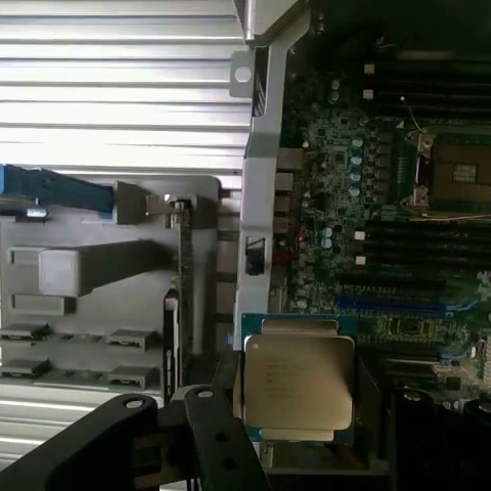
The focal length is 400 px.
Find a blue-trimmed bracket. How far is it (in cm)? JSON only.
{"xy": [44, 186], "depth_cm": 25.5}
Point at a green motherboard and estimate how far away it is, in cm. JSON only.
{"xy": [435, 222], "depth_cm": 34.4}
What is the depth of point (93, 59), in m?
0.381
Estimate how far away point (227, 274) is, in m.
0.383
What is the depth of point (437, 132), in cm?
33.9
